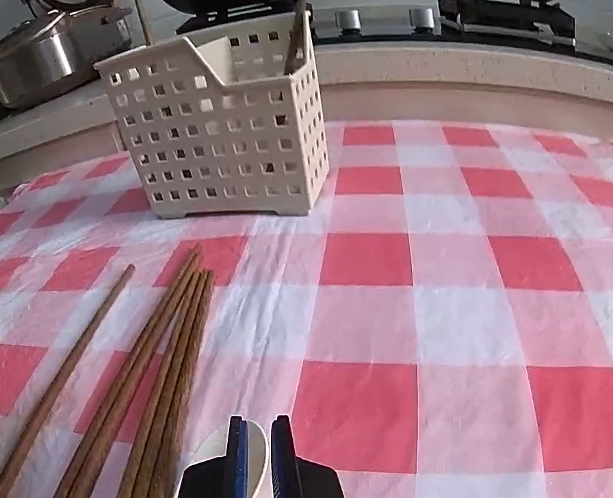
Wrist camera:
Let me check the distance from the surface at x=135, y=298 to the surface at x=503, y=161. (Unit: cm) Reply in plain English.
A straight line from the surface at x=135, y=298 to the surface at x=503, y=161 would be 34.9 cm long.
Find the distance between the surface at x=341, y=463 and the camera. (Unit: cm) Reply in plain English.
The distance from the camera to the surface at x=341, y=463 is 15.5 cm.
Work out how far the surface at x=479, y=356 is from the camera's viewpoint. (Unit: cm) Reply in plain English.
Looking through the camera, the surface at x=479, y=356 is about 19.3 cm away.
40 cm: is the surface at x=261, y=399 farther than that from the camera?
no
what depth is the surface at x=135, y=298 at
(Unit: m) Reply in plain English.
From where the picture was taken, the surface at x=135, y=298 is about 0.265 m away.
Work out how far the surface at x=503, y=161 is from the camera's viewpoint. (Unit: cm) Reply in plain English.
The surface at x=503, y=161 appears at a camera distance of 37.8 cm.
